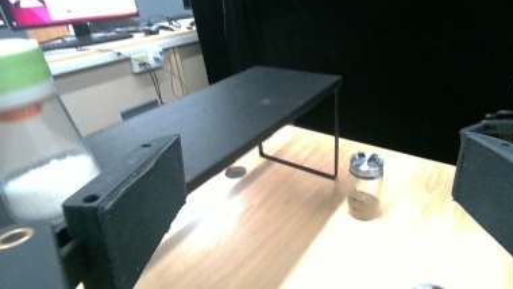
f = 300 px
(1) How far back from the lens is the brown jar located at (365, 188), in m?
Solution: ~0.502 m.
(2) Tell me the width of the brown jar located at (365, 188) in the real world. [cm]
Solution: ~5.6 cm.
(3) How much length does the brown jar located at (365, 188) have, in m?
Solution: ~0.125 m.
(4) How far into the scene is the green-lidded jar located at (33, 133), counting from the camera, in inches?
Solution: ~8.2 in.
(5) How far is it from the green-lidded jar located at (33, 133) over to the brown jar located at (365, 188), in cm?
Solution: ~44.2 cm.
